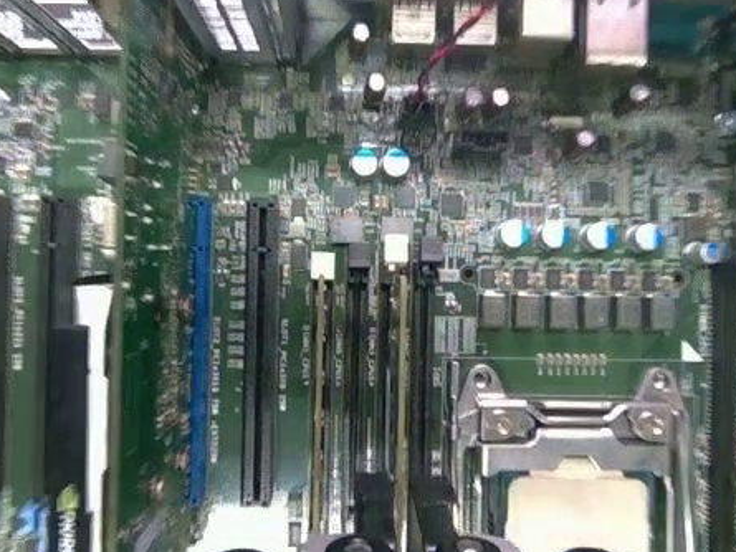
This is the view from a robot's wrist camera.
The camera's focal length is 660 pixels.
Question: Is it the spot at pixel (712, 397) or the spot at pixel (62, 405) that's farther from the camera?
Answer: the spot at pixel (712, 397)

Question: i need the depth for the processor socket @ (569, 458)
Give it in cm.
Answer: 20.0 centimetres

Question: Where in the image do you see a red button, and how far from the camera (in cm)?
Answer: not in the image

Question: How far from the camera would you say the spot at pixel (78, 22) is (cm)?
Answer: 17.1 centimetres

